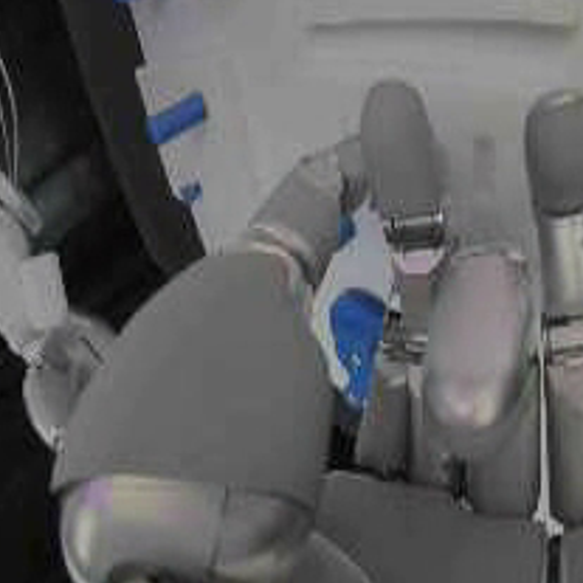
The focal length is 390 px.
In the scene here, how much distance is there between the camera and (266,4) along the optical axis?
16.3cm

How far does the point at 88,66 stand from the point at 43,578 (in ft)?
2.724

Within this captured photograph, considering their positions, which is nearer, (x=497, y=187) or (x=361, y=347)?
(x=497, y=187)

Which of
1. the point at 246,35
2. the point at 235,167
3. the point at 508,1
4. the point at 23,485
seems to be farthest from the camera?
the point at 23,485

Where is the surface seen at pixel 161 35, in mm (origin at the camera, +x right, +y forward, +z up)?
(-99, 252, 148)

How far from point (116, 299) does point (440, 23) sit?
130.5 centimetres

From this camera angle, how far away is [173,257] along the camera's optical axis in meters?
0.524

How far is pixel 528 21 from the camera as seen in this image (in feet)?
0.266

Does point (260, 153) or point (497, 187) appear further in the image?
point (260, 153)

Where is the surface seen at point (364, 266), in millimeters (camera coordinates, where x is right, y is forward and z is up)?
(39, 206, 11)

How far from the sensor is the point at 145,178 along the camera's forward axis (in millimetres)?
455

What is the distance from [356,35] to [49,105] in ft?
3.450

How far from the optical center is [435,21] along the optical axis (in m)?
0.110

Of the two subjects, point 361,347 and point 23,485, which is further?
point 23,485

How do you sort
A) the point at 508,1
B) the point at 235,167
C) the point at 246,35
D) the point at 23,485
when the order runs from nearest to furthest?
the point at 508,1 < the point at 246,35 < the point at 235,167 < the point at 23,485

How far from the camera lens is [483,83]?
106mm

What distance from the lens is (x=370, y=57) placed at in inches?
5.35

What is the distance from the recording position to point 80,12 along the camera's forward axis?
38.3 cm

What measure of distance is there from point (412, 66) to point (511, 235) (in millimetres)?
61

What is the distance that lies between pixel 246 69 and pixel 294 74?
1.54 inches

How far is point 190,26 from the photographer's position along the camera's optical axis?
21.9 cm

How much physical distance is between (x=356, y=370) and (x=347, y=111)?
123 millimetres

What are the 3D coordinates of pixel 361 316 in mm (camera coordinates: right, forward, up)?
(38, 209, -11)
